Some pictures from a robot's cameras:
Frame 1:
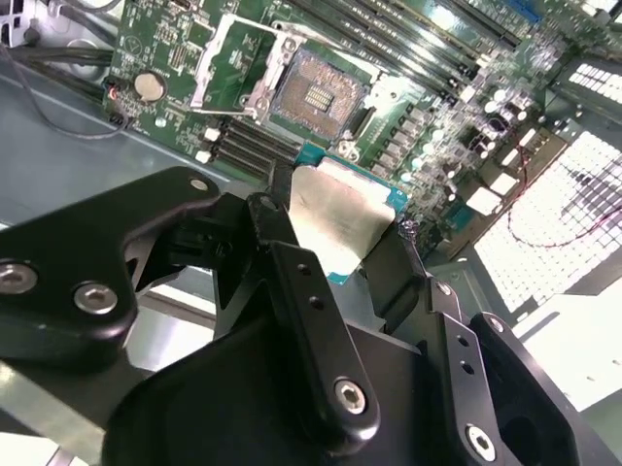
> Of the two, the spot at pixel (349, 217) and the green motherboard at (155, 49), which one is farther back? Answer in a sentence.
The green motherboard at (155, 49), it's more distant.
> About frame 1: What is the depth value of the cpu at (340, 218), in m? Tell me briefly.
Close to 0.148 metres.
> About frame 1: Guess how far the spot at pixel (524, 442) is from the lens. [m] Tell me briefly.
Somewhere near 0.089 metres.
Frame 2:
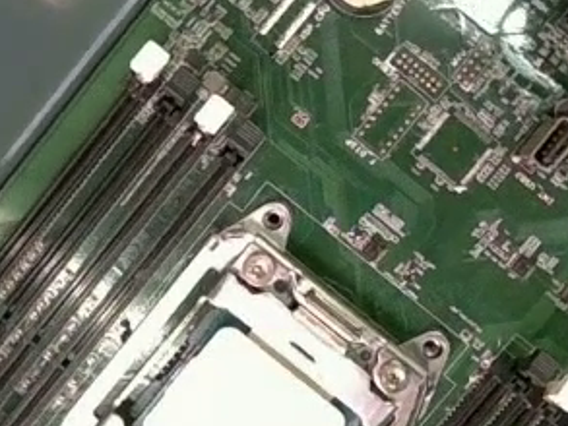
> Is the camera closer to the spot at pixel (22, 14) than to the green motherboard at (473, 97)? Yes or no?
yes
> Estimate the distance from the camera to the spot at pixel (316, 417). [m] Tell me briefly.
About 0.205 metres.
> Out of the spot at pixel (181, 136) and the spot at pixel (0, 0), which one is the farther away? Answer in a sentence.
I'd go with the spot at pixel (181, 136).
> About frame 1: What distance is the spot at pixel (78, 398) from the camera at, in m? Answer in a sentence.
The spot at pixel (78, 398) sits about 0.057 metres away.
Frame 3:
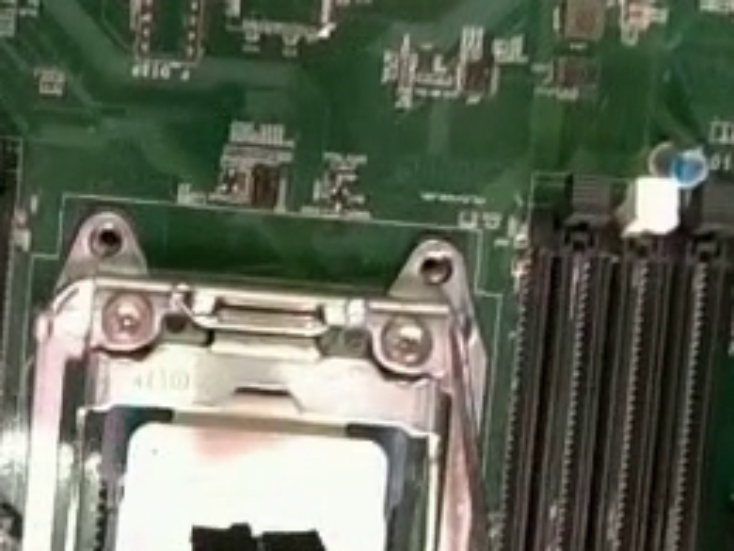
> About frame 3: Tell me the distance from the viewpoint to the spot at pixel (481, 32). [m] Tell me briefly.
0.191 metres or so.
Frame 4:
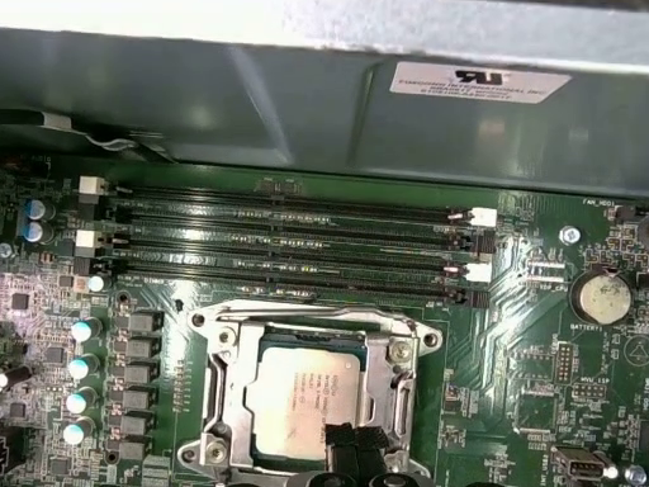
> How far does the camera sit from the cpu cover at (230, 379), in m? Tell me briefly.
0.197 metres.
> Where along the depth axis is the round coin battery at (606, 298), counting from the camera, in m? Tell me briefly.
Depth: 0.195 metres.
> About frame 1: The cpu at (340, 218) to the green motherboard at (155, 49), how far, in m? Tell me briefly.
Around 0.209 metres, point to point.
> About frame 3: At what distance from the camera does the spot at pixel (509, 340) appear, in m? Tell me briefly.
0.198 metres, roughly.
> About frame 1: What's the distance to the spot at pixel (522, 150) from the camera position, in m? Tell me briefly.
0.288 metres or so.
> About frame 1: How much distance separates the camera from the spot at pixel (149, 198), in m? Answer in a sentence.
I'd estimate 0.090 metres.
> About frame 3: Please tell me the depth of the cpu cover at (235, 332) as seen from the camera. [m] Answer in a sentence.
I'd estimate 0.185 metres.
